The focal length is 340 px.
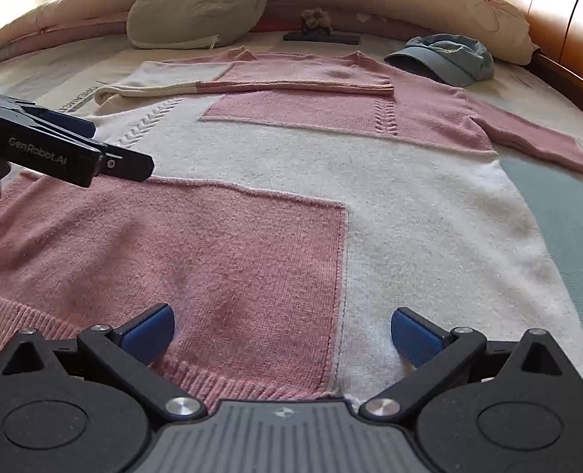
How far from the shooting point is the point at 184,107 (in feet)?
1.079

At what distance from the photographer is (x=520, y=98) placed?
483 mm

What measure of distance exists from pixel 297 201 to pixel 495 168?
0.177 m

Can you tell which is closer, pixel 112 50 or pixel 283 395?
pixel 283 395

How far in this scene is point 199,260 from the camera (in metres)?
0.176

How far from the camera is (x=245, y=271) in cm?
17.3

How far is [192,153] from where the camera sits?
258 millimetres

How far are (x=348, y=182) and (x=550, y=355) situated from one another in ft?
0.613

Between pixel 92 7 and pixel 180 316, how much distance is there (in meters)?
1.104

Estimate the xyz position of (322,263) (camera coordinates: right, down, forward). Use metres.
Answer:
(0.017, 0.015, 0.180)

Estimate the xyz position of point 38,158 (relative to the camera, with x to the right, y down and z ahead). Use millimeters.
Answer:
(-121, -37, 126)

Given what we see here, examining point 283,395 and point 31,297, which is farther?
point 31,297

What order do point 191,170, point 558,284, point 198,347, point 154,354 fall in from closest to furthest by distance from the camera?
point 154,354 < point 198,347 < point 558,284 < point 191,170

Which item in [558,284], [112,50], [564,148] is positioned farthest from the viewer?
[112,50]

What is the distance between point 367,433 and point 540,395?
1.57 inches

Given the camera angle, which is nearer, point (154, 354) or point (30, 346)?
point (30, 346)

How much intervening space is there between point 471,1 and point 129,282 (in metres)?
0.979

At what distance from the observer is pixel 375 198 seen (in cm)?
22.5

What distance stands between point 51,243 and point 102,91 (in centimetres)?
26.5

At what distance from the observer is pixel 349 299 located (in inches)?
6.46

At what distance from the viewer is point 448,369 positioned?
7.0cm

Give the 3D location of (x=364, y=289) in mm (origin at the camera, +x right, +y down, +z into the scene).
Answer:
(37, 27, 168)

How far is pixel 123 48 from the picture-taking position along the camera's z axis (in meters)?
0.625
